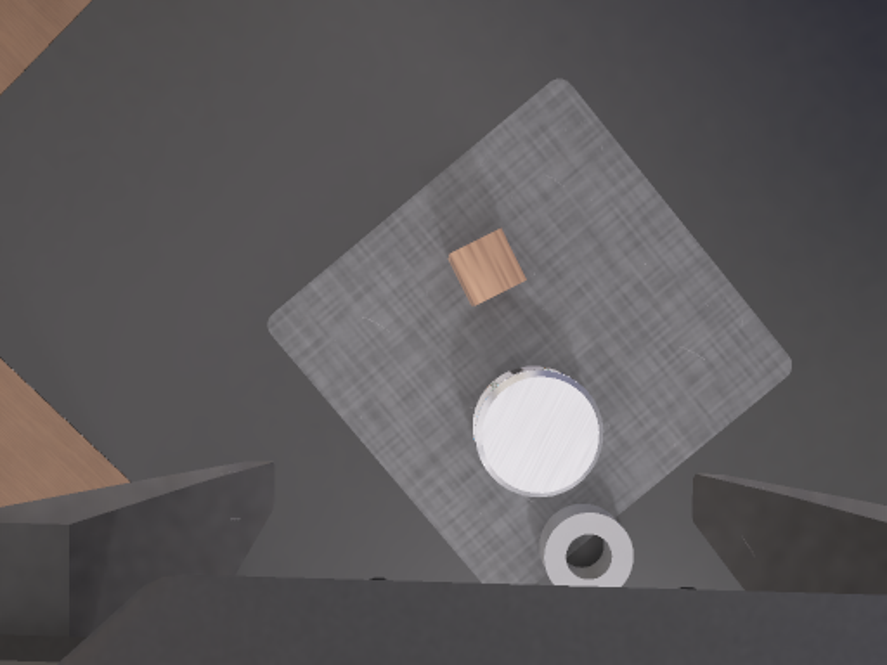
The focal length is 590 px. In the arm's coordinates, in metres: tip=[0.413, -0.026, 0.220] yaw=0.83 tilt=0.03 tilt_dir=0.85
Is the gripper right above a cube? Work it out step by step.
Cube: at (485, 267)
Going straight down, the gripper lands at: (451, 375)
Offset right in the picture ≈ 0.019 m
Offset up in the picture ≈ 0.074 m
Picture right, in the arm's axes = (cos(yaw), sin(yaw)) = (cos(0.83), sin(0.83)) = (0.675, 0.738)
Picture up, in the arm's axes = (-sin(yaw), cos(yaw)) = (-0.738, 0.675)
Move = offset right * picture right + offset up * picture up = 0.019 * (0.675, 0.738) + 0.074 * (-0.738, 0.675) = (-0.042, 0.064) m
New position = tip + move = (0.413, -0.026) + (-0.042, 0.064) = (0.371, 0.038) m
Distance to move = sqrt((-0.042)^2 + 0.064^2) = 0.077 m
Lined up (within 0.02 m)? 0.077 >= 0.02, so no
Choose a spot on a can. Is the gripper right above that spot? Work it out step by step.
Can: at (537, 432)
Going straight down, the gripper lands at: (451, 375)
Offset right in the picture ≈ 0.057 m
Offset up in the picture ≈ -0.032 m
Picture right, in the arm's axes = (cos(yaw), sin(yaw)) = (cos(0.83), sin(0.83)) = (0.675, 0.738)
Picture up, in the arm's axes = (-sin(yaw), cos(yaw)) = (-0.738, 0.675)
Move = offset right * picture right + offset up * picture up = 0.057 * (0.675, 0.738) + (-0.032) * (-0.738, 0.675) = (0.062, 0.020) m
New position = tip + move = (0.413, -0.026) + (0.062, 0.020) = (0.475, -0.006) m
Distance to move = sqrt(0.062^2 + 0.020^2) = 0.065 m
Lined up (within 0.02 m)? 0.065 >= 0.02, so no
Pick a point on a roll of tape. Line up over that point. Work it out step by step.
Roll of tape: at (582, 523)
Going straight down, the gripper lands at: (451, 375)
Offset right in the picture ≈ 0.093 m
Offset up in the picture ≈ -0.098 m
Picture right, in the arm's axes = (cos(yaw), sin(yaw)) = (cos(0.83), sin(0.83)) = (0.675, 0.738)
Picture up, in the arm's axes = (-sin(yaw), cos(yaw)) = (-0.738, 0.675)
Move = offset right * picture right + offset up * picture up = 0.093 * (0.675, 0.738) + (-0.098) * (-0.738, 0.675) = (0.135, 0.002) m
New position = tip + move = (0.413, -0.026) + (0.135, 0.002) = (0.548, -0.024) m
Distance to move = sqrt(0.135^2 + 0.002^2) = 0.135 m
Already lined up (within 0.02 m)? 0.135 >= 0.02, so no
